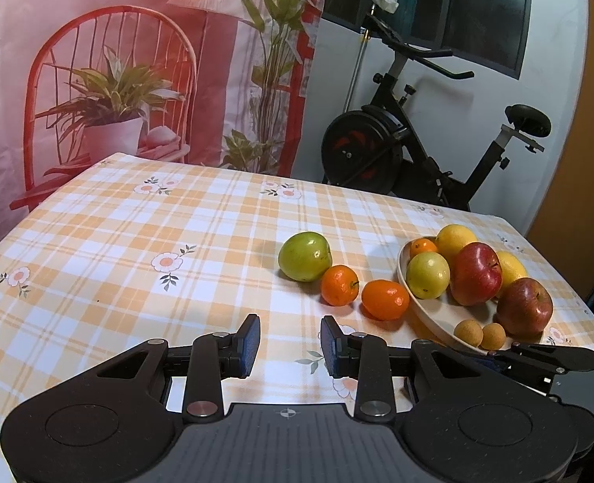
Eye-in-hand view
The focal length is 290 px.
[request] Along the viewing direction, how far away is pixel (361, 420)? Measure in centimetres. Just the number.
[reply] 5.7
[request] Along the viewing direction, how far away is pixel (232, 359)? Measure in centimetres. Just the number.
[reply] 9.4
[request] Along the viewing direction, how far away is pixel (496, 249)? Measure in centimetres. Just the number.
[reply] 42.2
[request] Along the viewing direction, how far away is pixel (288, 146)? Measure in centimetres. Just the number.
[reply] 103.3
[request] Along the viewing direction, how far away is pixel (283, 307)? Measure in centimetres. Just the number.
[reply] 24.3
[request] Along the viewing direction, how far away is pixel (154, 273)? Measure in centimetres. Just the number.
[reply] 24.6
